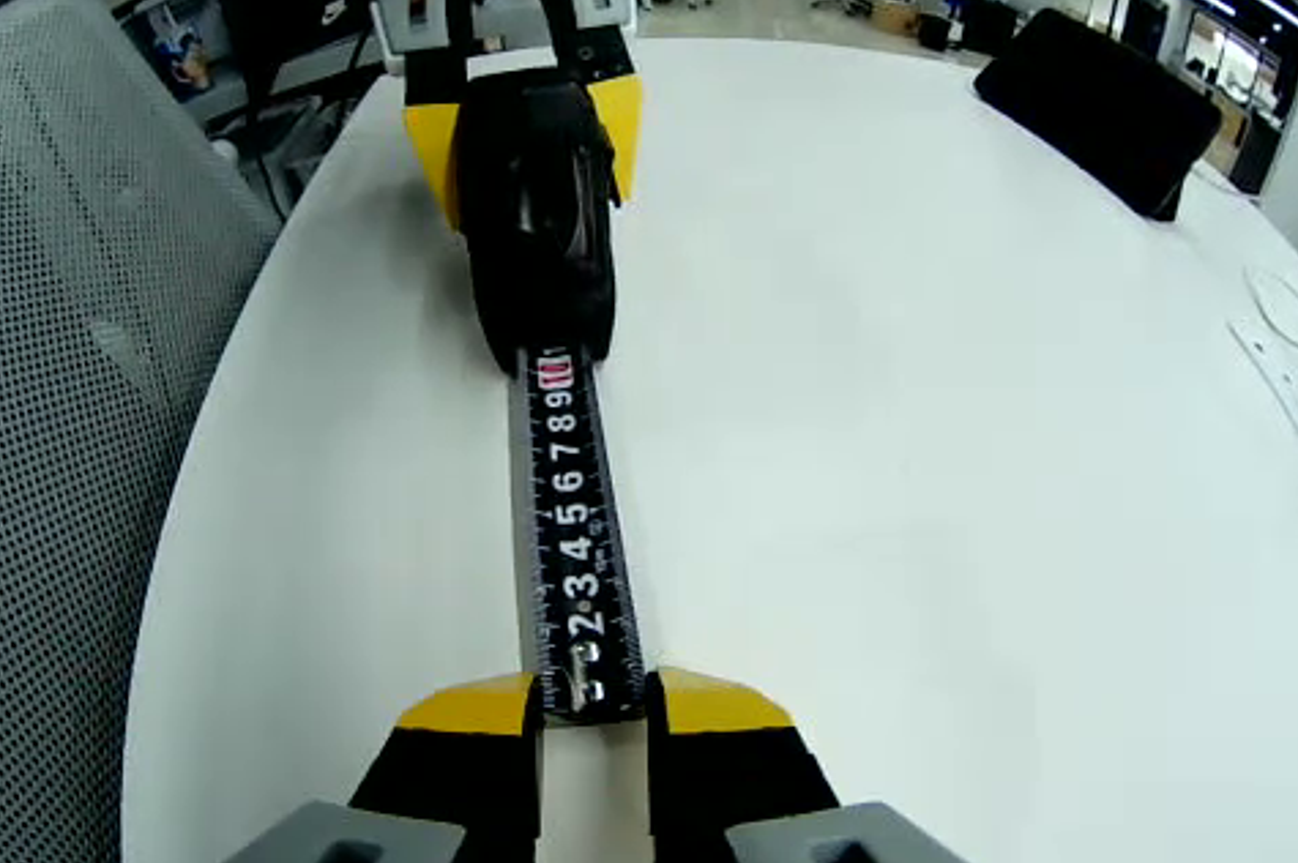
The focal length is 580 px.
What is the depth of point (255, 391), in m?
0.196
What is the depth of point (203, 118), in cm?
88.2
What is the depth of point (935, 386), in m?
0.176
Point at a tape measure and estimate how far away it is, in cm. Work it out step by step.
Location: (569, 531)
Edges: (522, 543), (619, 529)
Size in pixels = √((619 − 522)² + (543 − 529)²) = 98 px
Physical size ≈ 2.4 cm
Distance = focal length × physical size ÷ size in pixels = 580 × 2.4 ÷ 98 = 14.2 cm
